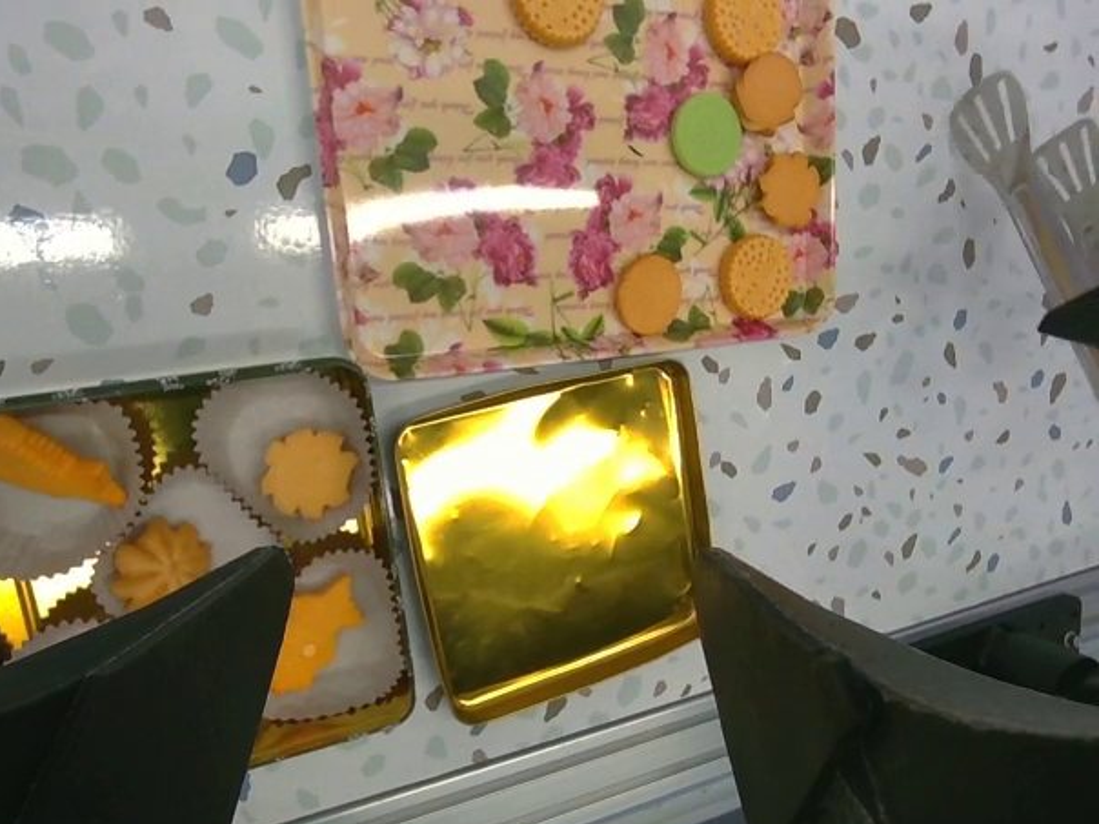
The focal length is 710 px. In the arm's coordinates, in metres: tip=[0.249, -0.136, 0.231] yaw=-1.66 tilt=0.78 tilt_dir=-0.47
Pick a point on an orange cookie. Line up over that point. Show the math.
Orange cookie: at (757, 262)
Where the gripper would land: (359, 442)
Error right in the image: about 0.229 m
Error up in the image: about 0.095 m
Image right, in the arm's axes = (cos(yaw), sin(yaw)) = (cos(-1.66), sin(-1.66)) = (-0.089, -0.996)
Image up, in the arm's axes = (-sin(yaw), cos(yaw)) = (0.996, -0.089)
Move = error right * image right + error up * image up = 0.229 * (-0.089, -0.996) + 0.095 * (0.996, -0.089) = (0.074, -0.237) m
Target = tip + move = (0.249, -0.136) + (0.074, -0.237) = (0.323, -0.373) m
Distance to move = sqrt(0.074^2 + (-0.237)^2) = 0.248 m
Lined up before the move (within 0.02 m)? 0.248 >= 0.02, so no
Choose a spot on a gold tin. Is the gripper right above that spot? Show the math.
Gold tin: at (555, 499)
Where the gripper would land: (359, 442)
Error right in the image: about 0.112 m
Error up in the image: about -0.039 m
Image right, in the arm's axes = (cos(yaw), sin(yaw)) = (cos(-1.66), sin(-1.66)) = (-0.089, -0.996)
Image up, in the arm's axes = (-sin(yaw), cos(yaw)) = (0.996, -0.089)
Move = error right * image right + error up * image up = 0.112 * (-0.089, -0.996) + (-0.039) * (0.996, -0.089) = (-0.049, -0.108) m
Target = tip + move = (0.249, -0.136) + (-0.049, -0.108) = (0.200, -0.244) m
Distance to move = sqrt((-0.049)^2 + (-0.108)^2) = 0.119 m
Lined up (within 0.02 m)? 0.119 >= 0.02, so no
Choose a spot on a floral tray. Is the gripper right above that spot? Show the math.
Floral tray: at (503, 171)
Where the gripper would land: (359, 442)
Error right in the image: about 0.078 m
Error up in the image: about 0.132 m
Image right, in the arm's axes = (cos(yaw), sin(yaw)) = (cos(-1.66), sin(-1.66)) = (-0.089, -0.996)
Image up, in the arm's axes = (-sin(yaw), cos(yaw)) = (0.996, -0.089)
Move = error right * image right + error up * image up = 0.078 * (-0.089, -0.996) + 0.132 * (0.996, -0.089) = (0.125, -0.089) m
Target = tip + move = (0.249, -0.136) + (0.125, -0.089) = (0.374, -0.225) m
Distance to move = sqrt(0.125^2 + (-0.089)^2) = 0.153 m
Lined up (within 0.02 m)? 0.153 >= 0.02, so no
